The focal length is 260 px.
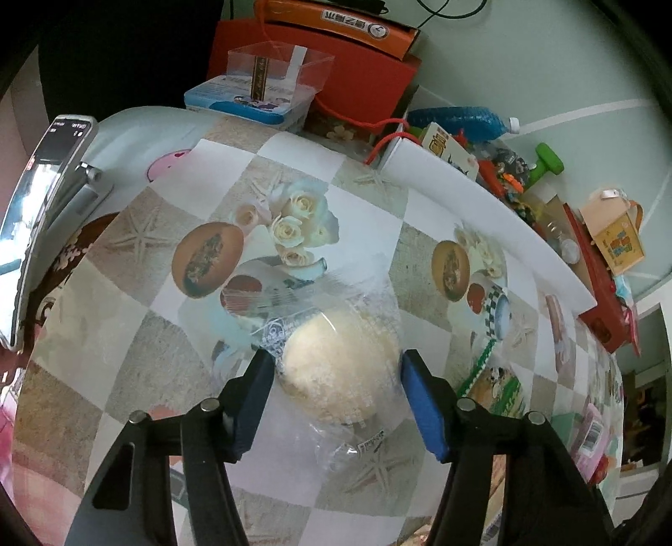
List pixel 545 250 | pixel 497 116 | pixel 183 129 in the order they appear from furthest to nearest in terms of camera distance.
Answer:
1. pixel 497 116
2. pixel 545 250
3. pixel 183 129

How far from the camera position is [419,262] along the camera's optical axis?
0.180m

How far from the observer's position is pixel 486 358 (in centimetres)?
16.9

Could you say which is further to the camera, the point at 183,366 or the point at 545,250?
the point at 545,250

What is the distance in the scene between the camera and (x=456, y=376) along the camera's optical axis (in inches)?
6.28

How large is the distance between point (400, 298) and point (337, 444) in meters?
0.098

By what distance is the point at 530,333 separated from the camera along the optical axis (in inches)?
7.85

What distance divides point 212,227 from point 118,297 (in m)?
0.073

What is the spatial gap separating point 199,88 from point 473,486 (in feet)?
1.297

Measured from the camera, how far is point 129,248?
116mm

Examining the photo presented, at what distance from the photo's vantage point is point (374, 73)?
0.238m

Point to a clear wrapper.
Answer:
[340,370]

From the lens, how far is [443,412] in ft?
0.230

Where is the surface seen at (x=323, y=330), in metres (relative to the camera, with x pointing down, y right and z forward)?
(0.016, -0.004, 0.097)

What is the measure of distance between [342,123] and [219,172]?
0.789 feet

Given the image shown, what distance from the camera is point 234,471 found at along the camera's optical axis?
0.322 feet

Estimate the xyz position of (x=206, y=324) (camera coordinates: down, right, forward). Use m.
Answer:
(0.019, -0.069, 0.125)

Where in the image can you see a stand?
(87, 197)

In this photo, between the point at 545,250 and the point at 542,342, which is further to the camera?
the point at 545,250
